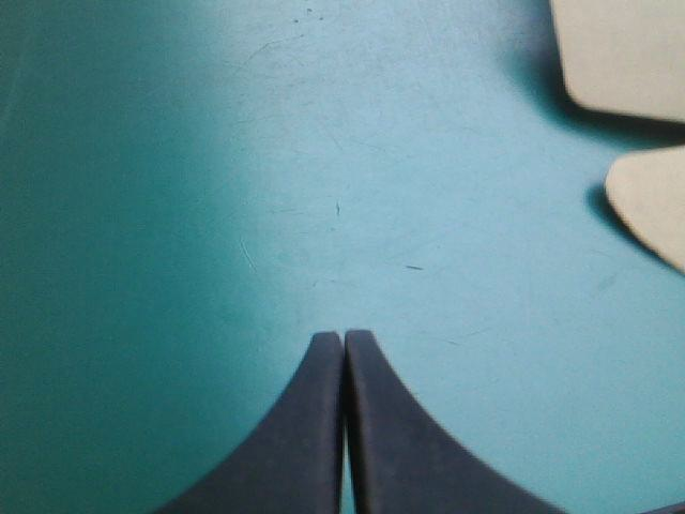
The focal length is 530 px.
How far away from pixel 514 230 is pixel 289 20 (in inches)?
7.53

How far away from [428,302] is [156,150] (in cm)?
16.8

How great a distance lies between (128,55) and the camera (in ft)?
1.048

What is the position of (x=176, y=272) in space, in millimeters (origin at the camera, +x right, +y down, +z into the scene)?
(-80, 21, 262)

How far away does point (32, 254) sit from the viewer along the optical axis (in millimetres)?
263

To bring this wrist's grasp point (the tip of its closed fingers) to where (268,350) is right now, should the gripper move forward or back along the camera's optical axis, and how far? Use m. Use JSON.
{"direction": "forward", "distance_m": 0.129}

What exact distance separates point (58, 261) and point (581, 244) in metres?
0.267

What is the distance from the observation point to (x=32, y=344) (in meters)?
0.244

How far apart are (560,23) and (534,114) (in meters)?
0.059

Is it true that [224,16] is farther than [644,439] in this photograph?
Yes

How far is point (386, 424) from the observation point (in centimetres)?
7.9

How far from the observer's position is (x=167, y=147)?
0.293 meters

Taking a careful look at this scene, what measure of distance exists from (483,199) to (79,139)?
22.3 cm

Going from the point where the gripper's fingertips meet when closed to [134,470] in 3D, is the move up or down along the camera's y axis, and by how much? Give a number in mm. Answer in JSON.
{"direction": "down", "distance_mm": 69}

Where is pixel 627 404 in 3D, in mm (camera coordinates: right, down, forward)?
(134, 81, 248)

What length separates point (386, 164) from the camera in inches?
11.70

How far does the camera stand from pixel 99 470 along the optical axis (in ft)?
0.735

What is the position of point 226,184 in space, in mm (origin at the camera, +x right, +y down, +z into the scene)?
(-60, -25, 285)

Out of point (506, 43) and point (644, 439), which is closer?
point (644, 439)

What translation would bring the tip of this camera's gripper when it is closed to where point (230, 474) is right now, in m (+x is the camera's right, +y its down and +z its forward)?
(-0.015, -0.001, -0.053)

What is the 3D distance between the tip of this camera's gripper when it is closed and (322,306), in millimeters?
140

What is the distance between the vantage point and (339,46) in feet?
1.091

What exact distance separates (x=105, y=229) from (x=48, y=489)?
0.118m

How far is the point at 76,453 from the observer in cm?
22.6
